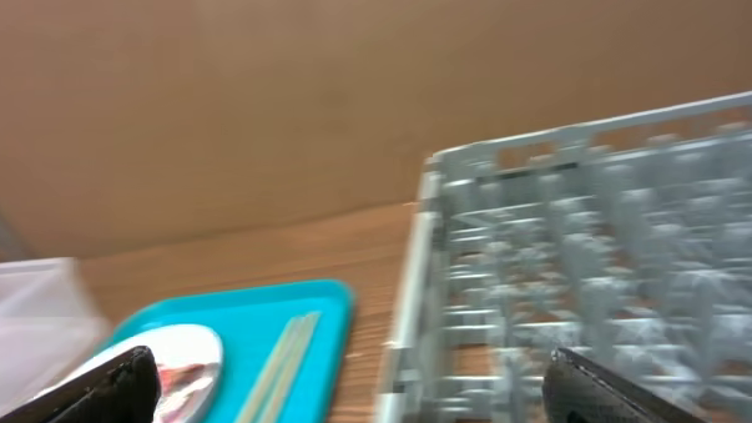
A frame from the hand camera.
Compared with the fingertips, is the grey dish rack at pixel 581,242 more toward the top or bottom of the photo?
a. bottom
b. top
b. top
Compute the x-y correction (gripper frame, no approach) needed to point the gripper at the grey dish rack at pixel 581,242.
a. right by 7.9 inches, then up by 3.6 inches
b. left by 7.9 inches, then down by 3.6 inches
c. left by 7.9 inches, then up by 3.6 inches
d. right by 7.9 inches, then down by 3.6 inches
d. right by 7.9 inches, then down by 3.6 inches
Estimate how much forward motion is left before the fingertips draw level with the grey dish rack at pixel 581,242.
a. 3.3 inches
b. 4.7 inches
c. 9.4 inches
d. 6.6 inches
c. 9.4 inches
